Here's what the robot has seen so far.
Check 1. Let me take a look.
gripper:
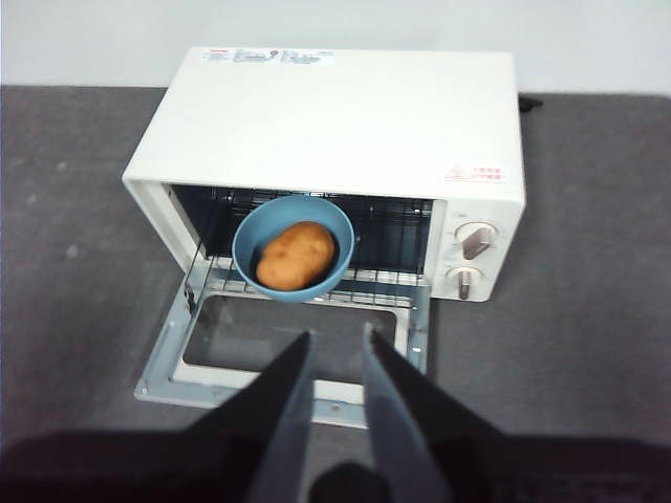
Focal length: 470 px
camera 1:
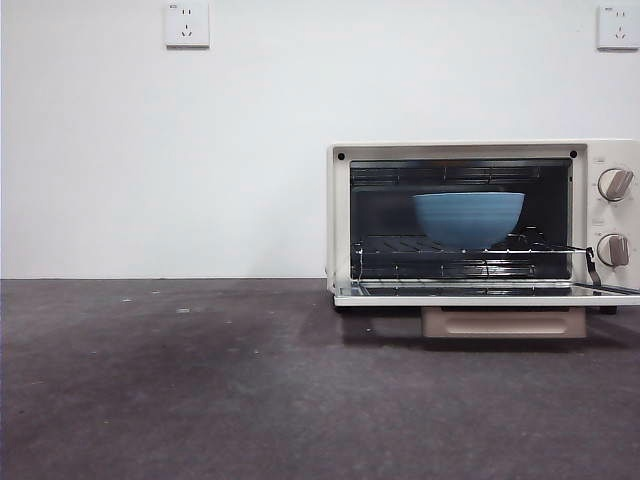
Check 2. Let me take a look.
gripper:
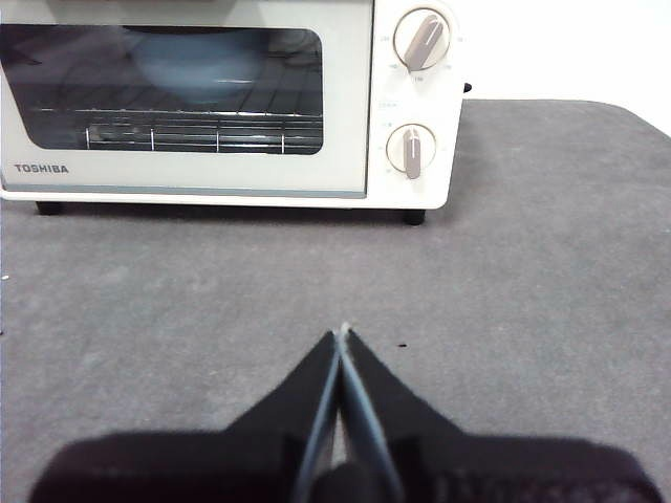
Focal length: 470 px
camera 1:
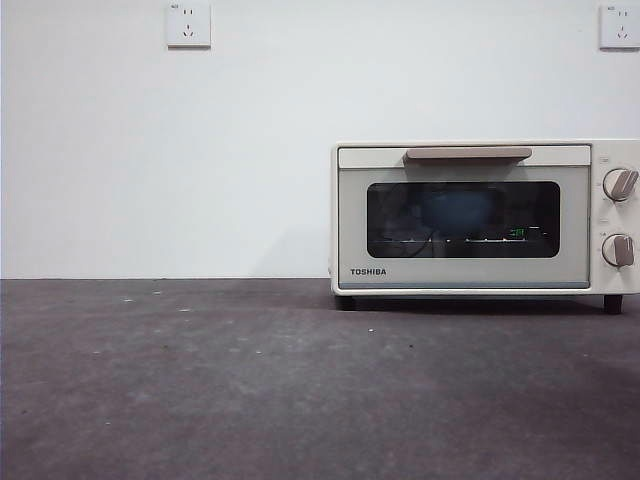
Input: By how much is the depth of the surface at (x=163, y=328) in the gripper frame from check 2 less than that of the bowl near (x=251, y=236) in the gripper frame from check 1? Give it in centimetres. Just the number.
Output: 19.2
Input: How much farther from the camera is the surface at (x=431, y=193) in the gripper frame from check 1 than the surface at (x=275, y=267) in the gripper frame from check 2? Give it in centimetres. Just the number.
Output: 5.6
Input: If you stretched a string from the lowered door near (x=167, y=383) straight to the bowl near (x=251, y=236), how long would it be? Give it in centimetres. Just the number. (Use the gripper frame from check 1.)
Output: 17.3
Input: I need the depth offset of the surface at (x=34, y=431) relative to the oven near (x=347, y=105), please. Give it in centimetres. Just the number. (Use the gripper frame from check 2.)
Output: -10.2
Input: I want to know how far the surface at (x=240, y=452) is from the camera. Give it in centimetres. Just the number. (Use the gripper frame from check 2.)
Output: 5.5
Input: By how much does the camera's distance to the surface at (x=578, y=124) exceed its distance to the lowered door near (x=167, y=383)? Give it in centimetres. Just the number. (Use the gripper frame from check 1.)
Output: 26.1
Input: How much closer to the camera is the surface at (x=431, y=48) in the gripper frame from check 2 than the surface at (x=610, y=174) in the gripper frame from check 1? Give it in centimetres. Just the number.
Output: 37.9
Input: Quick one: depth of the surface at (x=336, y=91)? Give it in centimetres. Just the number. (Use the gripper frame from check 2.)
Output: 33.4
